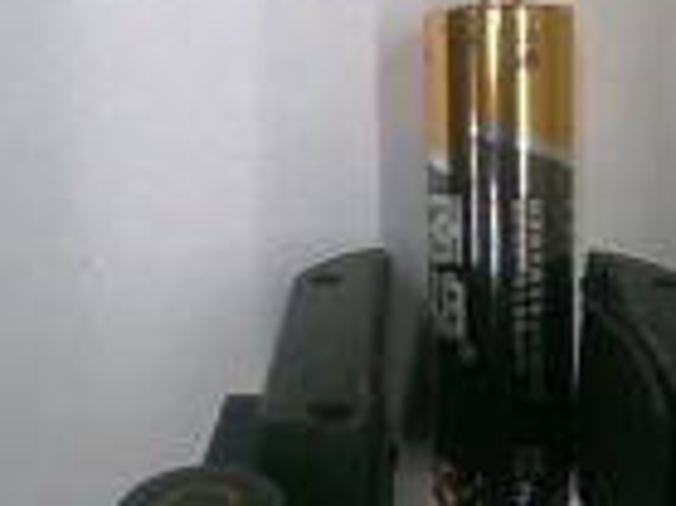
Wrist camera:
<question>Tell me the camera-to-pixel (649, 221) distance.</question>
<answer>11.0 centimeters</answer>
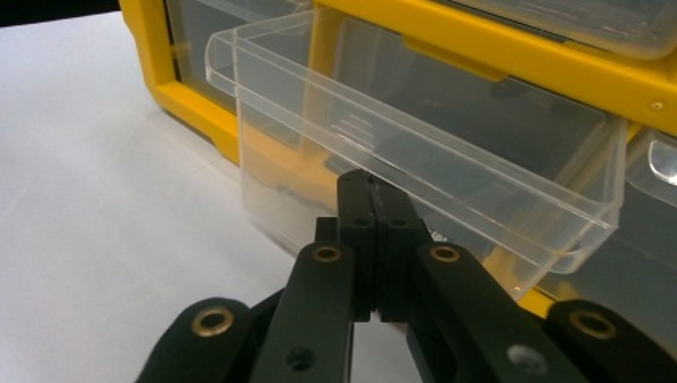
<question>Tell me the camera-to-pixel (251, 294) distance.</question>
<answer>16.0 centimeters</answer>
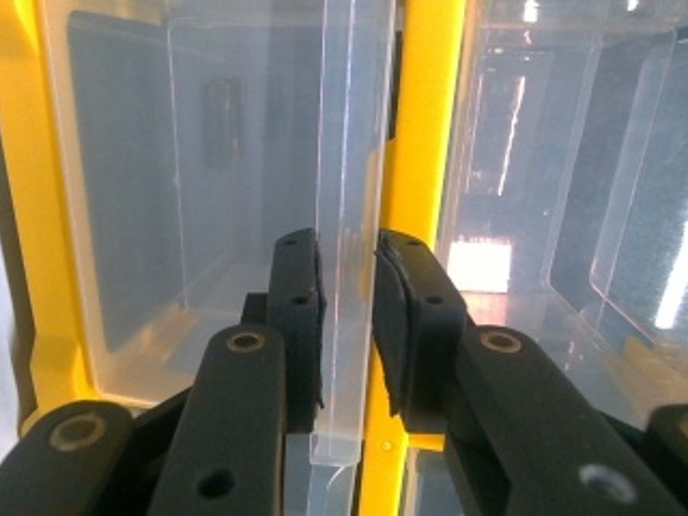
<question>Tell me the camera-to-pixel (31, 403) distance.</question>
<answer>14.3 centimeters</answer>
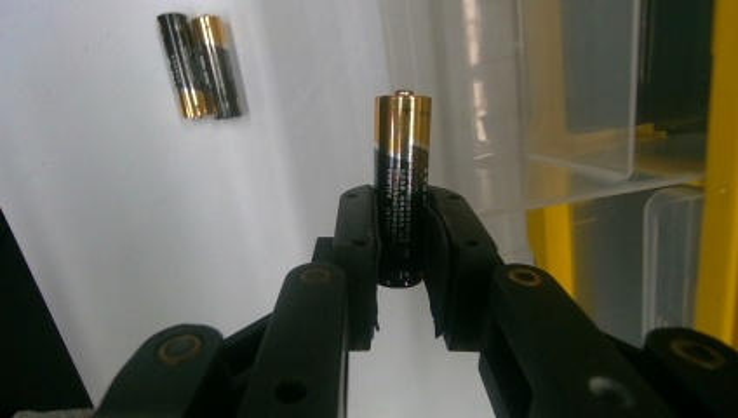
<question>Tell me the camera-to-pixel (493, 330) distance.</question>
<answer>7.2 centimeters</answer>
